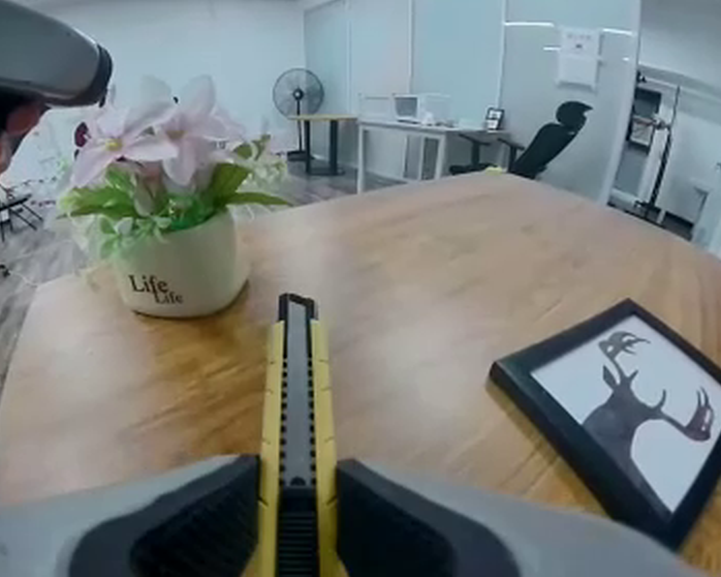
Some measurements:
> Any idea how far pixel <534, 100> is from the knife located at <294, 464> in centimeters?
334.1
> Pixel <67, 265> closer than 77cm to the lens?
no
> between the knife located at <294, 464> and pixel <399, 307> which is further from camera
pixel <399, 307>
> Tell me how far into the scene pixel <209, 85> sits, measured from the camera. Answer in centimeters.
17.1
